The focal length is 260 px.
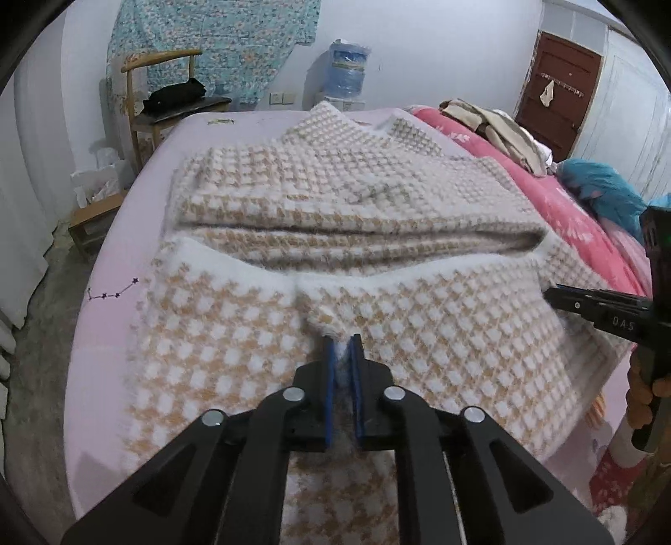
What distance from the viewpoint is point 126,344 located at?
0.119 meters

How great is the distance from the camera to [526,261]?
0.624 feet

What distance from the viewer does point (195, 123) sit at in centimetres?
37.9

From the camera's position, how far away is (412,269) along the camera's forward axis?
0.159 metres

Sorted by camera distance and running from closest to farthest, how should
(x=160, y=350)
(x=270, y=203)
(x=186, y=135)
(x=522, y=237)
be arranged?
(x=160, y=350), (x=270, y=203), (x=522, y=237), (x=186, y=135)

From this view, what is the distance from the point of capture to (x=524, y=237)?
8.79 inches

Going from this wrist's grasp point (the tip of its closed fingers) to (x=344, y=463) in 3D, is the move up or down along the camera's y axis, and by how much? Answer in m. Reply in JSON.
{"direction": "down", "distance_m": 0.046}

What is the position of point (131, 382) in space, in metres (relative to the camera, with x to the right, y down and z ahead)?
(-0.108, 0.053, 0.099)

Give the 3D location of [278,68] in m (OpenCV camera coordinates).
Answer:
(-0.356, -1.348, 1.174)

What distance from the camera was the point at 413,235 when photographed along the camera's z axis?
18.3 cm

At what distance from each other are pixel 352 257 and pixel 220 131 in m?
0.367

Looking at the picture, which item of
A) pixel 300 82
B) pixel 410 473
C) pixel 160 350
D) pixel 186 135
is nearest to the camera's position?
pixel 410 473

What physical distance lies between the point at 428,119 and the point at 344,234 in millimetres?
601

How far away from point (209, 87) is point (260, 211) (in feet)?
5.292

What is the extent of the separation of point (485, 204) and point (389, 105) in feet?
5.794

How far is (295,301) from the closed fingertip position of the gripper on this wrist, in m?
0.035

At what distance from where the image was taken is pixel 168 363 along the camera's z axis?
103 millimetres

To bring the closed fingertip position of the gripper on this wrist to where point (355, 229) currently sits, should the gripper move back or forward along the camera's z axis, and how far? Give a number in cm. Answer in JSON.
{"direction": "forward", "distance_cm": 4.4}

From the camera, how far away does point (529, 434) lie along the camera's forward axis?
3.93 inches

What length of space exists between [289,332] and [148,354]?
77 mm

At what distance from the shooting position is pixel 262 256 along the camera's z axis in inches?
6.21

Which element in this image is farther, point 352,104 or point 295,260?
point 352,104

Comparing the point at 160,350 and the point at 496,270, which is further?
the point at 496,270

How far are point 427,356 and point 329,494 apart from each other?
0.282ft

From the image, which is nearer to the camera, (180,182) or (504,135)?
(180,182)

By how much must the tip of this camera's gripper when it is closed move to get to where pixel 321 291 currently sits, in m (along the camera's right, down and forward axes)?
(-0.007, -0.030, 0.013)

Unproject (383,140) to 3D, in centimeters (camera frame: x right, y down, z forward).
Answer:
(7.1, -20.9, 33.2)
